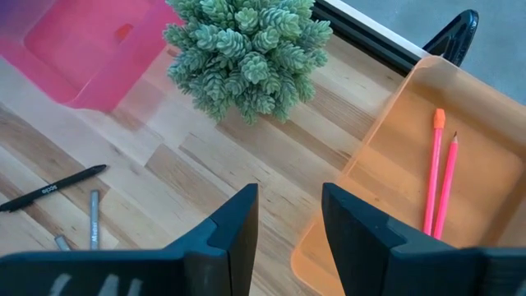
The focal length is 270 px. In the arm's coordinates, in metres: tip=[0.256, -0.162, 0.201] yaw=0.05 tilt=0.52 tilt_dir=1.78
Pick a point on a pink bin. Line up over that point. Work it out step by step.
Pink bin: pixel (61, 45)
Going straight down, the gripper lands at: (293, 192)
Gap right in the picture ≈ -0.314 m
Gap up in the picture ≈ 0.196 m
Picture right, in the arm's axes = (cos(yaw), sin(yaw)) = (cos(0.05), sin(0.05)) = (0.999, 0.050)
Picture up, in the arm's axes = (-sin(yaw), cos(yaw)) = (-0.050, 0.999)
Move = gap right × picture right + gap up × picture up = -0.314 × (0.999, 0.050) + 0.196 × (-0.050, 0.999) = (-0.323, 0.180) m
Goal = tip + move = (0.256, -0.162) + (-0.323, 0.180) = (-0.067, 0.018) m
Length of the move = √((-0.323)² + 0.180²) = 0.370 m
Lined up to begin with (within 0.02 m)? 0.370 ≥ 0.02, so no
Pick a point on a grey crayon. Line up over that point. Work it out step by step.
Grey crayon: pixel (94, 201)
Going straight down, the gripper lands at: (293, 192)
Gap right in the picture ≈ -0.245 m
Gap up in the picture ≈ -0.012 m
Picture right, in the arm's axes = (cos(yaw), sin(yaw)) = (cos(0.05), sin(0.05)) = (0.999, 0.050)
Picture up, in the arm's axes = (-sin(yaw), cos(yaw)) = (-0.050, 0.999)
Move = gap right × picture right + gap up × picture up = -0.245 × (0.999, 0.050) + (-0.012) × (-0.050, 0.999) = (-0.244, -0.024) m
Goal = tip + move = (0.256, -0.162) + (-0.244, -0.024) = (0.012, -0.186) m
Length of the move = √((-0.244)² + (-0.024)²) = 0.245 m
Lined up to begin with (within 0.02 m)? 0.245 ≥ 0.02, so no
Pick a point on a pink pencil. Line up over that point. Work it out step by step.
Pink pencil: pixel (454, 148)
Going straight down, the gripper lands at: (293, 192)
Gap right in the picture ≈ 0.188 m
Gap up in the picture ≈ 0.052 m
Picture right, in the arm's axes = (cos(yaw), sin(yaw)) = (cos(0.05), sin(0.05)) = (0.999, 0.050)
Picture up, in the arm's axes = (-sin(yaw), cos(yaw)) = (-0.050, 0.999)
Move = gap right × picture right + gap up × picture up = 0.188 × (0.999, 0.050) + 0.052 × (-0.050, 0.999) = (0.185, 0.061) m
Goal = tip + move = (0.256, -0.162) + (0.185, 0.061) = (0.441, -0.101) m
Length of the move = √(0.185² + 0.061²) = 0.195 m
Lined up to begin with (within 0.02 m)? 0.195 ≥ 0.02, so no
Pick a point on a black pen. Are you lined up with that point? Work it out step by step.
Black pen: pixel (25, 201)
Going straight down, the gripper lands at: (293, 192)
Gap right in the picture ≈ -0.332 m
Gap up in the picture ≈ -0.012 m
Picture right, in the arm's axes = (cos(yaw), sin(yaw)) = (cos(0.05), sin(0.05)) = (0.999, 0.050)
Picture up, in the arm's axes = (-sin(yaw), cos(yaw)) = (-0.050, 0.999)
Move = gap right × picture right + gap up × picture up = -0.332 × (0.999, 0.050) + (-0.012) × (-0.050, 0.999) = (-0.331, -0.029) m
Goal = tip + move = (0.256, -0.162) + (-0.331, -0.029) = (-0.075, -0.191) m
Length of the move = √((-0.331)² + (-0.029)²) = 0.332 m
Lined up (within 0.02 m)? 0.332 ≥ 0.02, so no
